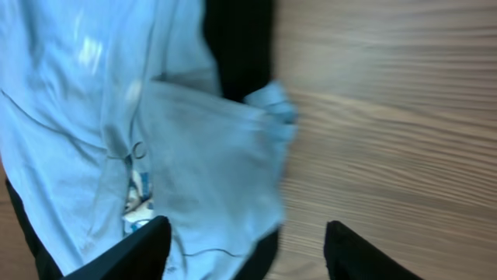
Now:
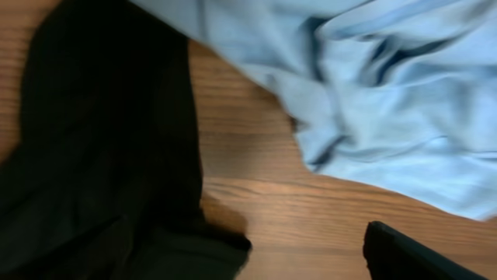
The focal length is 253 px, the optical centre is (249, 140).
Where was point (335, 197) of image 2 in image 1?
[465, 135]
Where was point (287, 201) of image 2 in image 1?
[407, 133]
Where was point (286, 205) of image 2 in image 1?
[405, 139]
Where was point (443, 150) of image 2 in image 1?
out of view
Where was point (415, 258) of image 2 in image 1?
on the gripper
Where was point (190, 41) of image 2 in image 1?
out of view
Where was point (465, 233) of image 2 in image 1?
out of view
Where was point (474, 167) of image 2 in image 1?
out of view
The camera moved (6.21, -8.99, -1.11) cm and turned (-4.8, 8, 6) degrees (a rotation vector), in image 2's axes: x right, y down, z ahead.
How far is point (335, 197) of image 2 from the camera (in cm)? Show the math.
Same point in image 1: (465, 135)
Lens distortion: small
Without the rotation = (465, 135) rotated by (4.8, -8, -6) degrees = (409, 96)
Shift in y = 96 − 197 = -101 px
Pixels from centre = 96 − 140 = -44 px
Depth = (focal length × move down − pixels from centre × move ahead) ÷ shift = (253 × (-8.99) − (-44) × (-1.11)) ÷ (-101) = (-2274.47 − 48.84) ÷ (-101) = -2323.31 ÷ (-101) = 23.0 cm
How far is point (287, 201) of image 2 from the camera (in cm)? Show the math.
Same point in image 1: (407, 133)
Lens distortion: small
Without the rotation = (407, 133) rotated by (4.8, -8, -6) degrees = (360, 99)
Shift in y = 99 − 201 = -102 px
Pixels from centre = 99 − 140 = -41 px
Depth = (focal length × move down − pixels from centre × move ahead) ÷ shift = (253 × (-8.99) − (-41) × (-1.11)) ÷ (-102) = (-2274.47 − 45.51) ÷ (-102) = -2319.98 ÷ (-102) = 22.7 cm
